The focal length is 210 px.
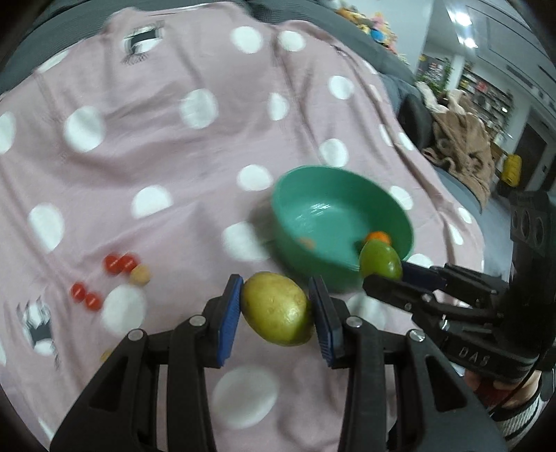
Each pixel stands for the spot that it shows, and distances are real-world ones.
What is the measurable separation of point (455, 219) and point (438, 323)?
519mm

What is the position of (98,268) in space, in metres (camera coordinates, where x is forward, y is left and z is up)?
(0.226, 0.264, -0.060)

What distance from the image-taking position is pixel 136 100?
22.4 cm

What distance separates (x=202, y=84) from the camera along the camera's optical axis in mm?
285

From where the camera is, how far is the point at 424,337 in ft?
0.197

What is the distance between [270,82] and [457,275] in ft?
1.575

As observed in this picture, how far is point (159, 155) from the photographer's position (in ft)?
0.983

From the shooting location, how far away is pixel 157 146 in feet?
0.947

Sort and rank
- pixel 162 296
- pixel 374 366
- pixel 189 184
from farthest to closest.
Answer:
pixel 189 184 → pixel 162 296 → pixel 374 366

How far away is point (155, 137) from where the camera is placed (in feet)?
0.915

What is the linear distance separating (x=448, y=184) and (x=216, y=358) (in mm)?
1007

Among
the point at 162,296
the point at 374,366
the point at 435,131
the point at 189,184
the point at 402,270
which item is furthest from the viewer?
the point at 435,131

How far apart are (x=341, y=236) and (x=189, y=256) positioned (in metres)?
0.235

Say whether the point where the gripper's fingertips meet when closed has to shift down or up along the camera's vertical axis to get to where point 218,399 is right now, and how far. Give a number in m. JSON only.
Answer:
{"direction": "down", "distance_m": 0.131}

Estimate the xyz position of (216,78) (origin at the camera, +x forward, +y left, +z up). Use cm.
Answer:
(29.4, 10.8, 26.1)

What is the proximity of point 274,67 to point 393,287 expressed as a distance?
503 millimetres

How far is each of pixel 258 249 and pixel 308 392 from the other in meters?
0.177

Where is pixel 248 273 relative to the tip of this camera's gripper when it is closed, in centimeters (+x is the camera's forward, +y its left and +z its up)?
(10.8, 3.3, -1.7)

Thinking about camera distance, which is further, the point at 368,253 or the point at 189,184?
the point at 189,184

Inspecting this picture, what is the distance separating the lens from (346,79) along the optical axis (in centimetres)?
44.1

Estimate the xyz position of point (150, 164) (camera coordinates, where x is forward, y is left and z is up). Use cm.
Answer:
(29.6, 21.0, 10.4)

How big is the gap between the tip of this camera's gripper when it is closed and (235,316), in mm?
43

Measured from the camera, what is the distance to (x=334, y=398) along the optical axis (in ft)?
0.488

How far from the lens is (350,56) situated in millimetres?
481

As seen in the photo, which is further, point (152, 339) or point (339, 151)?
point (339, 151)

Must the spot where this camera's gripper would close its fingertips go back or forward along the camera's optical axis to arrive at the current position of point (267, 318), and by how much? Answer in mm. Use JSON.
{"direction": "back", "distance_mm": 37}

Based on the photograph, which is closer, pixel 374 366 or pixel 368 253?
pixel 374 366
